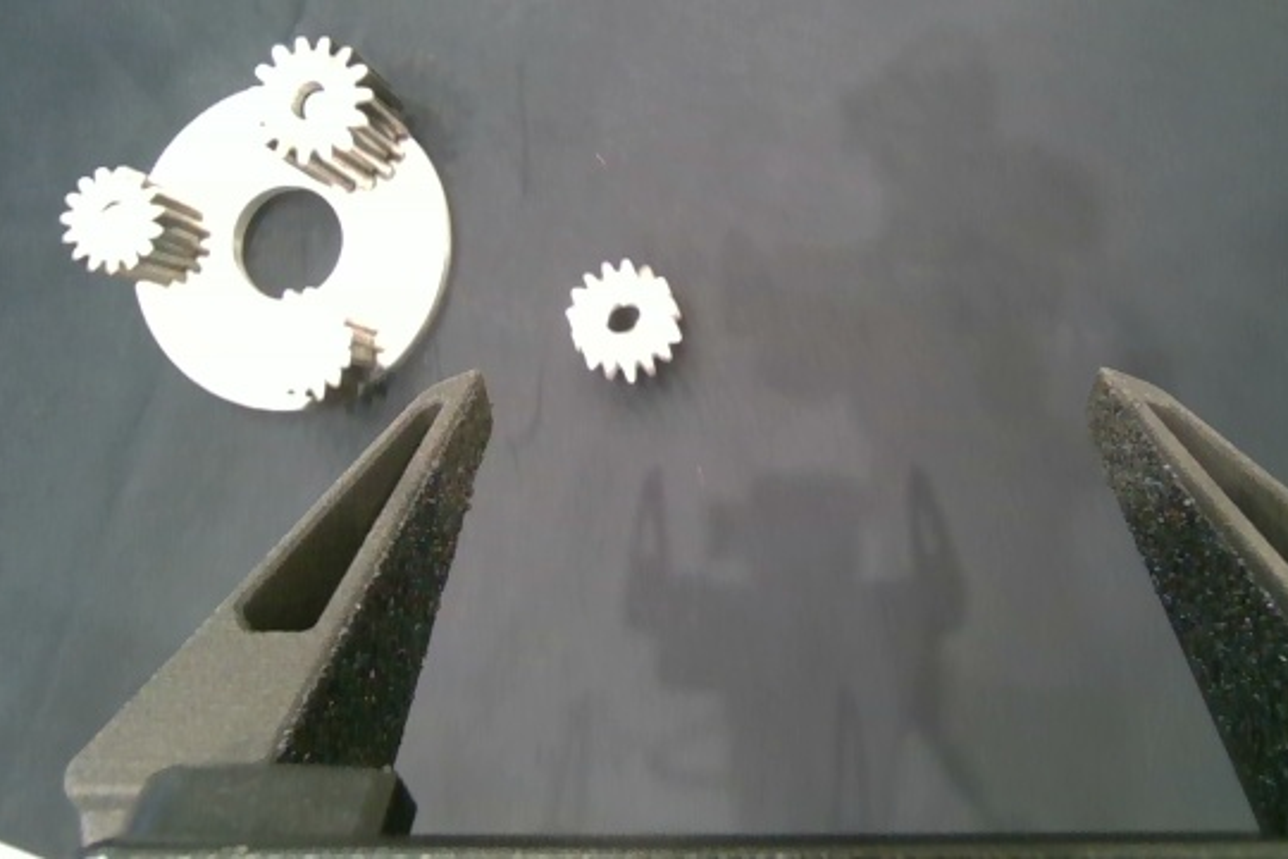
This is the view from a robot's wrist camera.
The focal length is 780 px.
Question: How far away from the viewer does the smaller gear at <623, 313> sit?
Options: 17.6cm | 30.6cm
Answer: 30.6cm

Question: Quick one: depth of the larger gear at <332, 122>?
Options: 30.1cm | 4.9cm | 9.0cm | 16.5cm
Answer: 30.1cm

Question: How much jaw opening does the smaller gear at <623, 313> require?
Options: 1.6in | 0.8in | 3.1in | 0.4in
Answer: 1.6in

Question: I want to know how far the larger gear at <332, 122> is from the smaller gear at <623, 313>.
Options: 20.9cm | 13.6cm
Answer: 13.6cm

